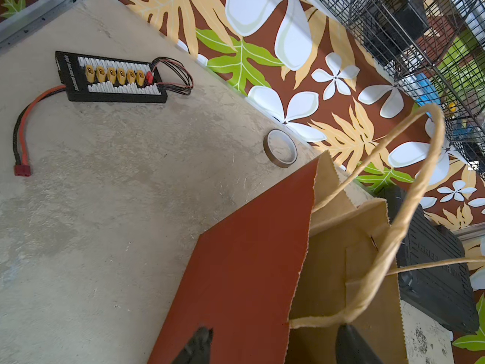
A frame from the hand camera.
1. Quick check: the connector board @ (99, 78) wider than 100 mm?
nope
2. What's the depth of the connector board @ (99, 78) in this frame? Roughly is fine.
approximately 379 mm
